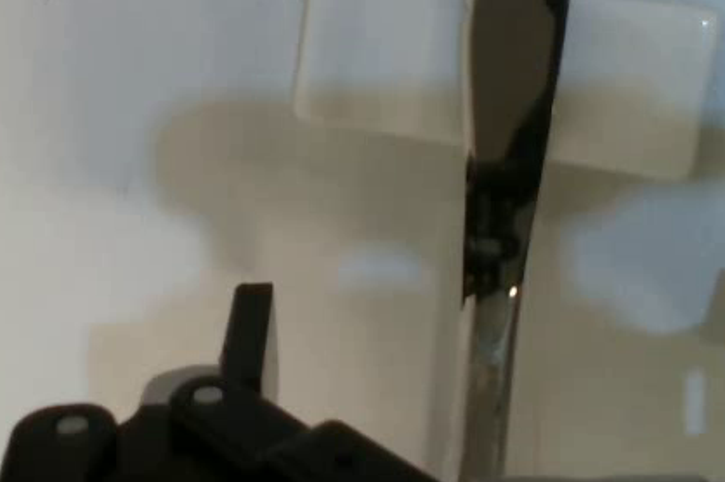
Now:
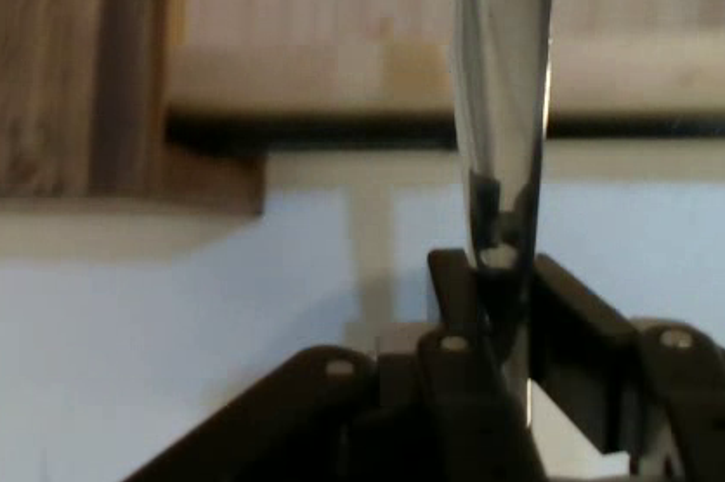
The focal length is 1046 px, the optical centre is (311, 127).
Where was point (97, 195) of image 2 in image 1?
out of view
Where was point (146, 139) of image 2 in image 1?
out of view
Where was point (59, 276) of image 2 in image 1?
out of view
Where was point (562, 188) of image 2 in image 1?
out of view
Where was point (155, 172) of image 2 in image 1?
out of view
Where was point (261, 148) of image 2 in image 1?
out of view
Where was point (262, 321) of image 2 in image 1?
out of view
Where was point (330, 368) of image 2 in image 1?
on the gripper
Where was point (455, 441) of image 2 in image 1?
on the gripper
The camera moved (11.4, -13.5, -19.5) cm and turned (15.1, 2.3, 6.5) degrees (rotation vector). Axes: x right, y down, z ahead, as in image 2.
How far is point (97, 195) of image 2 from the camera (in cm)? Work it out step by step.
In image 1: out of view, so can't triangulate
Depth by eye ~ 27.4 cm
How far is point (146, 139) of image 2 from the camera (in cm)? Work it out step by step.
In image 1: out of view, so can't triangulate
Depth by eye ~ 27.5 cm
